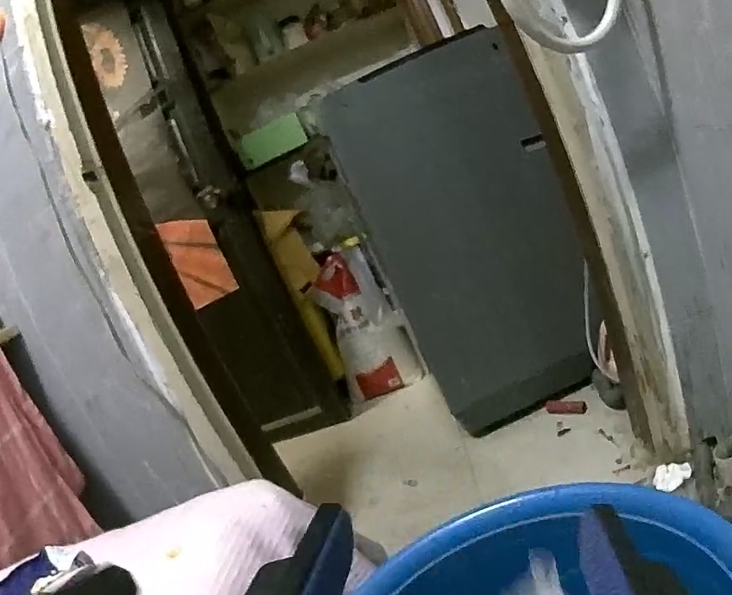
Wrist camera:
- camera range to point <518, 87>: 102.1 cm
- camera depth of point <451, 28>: 166.8 cm
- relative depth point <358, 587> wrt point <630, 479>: -50.2 cm
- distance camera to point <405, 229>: 107.1 cm
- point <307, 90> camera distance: 189.1 cm
